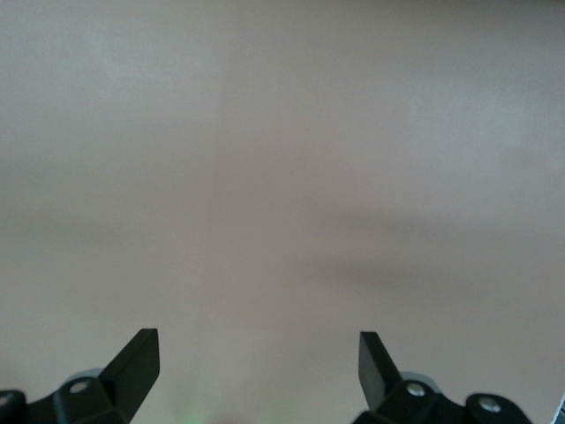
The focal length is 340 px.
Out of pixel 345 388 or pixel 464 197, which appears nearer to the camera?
pixel 464 197

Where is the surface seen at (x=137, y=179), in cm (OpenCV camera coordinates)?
(-23.7, -5.4, 54.7)

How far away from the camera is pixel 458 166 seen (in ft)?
1.858

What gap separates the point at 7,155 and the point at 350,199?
21.63 inches

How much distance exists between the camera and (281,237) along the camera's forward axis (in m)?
0.582

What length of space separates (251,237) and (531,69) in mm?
521

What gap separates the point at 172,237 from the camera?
574mm

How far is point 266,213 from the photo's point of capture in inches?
22.44

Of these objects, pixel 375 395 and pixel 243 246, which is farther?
pixel 243 246

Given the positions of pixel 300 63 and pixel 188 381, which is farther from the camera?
pixel 188 381

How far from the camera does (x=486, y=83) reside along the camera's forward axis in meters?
0.535

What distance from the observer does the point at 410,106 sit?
53.9 cm

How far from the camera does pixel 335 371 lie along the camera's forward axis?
655 mm

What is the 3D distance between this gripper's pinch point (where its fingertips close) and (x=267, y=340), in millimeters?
500

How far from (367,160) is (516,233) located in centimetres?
30.5

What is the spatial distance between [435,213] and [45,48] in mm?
661

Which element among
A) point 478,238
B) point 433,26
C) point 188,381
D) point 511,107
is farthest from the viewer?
point 188,381

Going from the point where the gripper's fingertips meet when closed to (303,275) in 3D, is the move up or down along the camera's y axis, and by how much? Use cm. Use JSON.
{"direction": "down", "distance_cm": 4.9}

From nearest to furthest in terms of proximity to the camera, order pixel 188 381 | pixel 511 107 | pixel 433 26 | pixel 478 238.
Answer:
pixel 433 26 → pixel 511 107 → pixel 478 238 → pixel 188 381

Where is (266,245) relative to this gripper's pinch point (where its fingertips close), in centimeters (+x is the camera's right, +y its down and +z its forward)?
(-2.1, -0.6, 42.0)

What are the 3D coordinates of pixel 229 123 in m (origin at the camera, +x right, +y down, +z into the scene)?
(-0.085, -0.140, 0.531)

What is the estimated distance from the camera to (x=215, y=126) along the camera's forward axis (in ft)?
1.744

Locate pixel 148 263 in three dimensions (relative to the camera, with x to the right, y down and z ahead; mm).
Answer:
(-233, 86, 584)

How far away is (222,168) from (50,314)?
0.406m

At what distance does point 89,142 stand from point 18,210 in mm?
169

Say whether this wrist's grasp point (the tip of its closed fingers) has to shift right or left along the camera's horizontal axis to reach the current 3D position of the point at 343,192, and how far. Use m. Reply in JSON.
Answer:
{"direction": "right", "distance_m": 0.109}

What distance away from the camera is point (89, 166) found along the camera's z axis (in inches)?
21.20
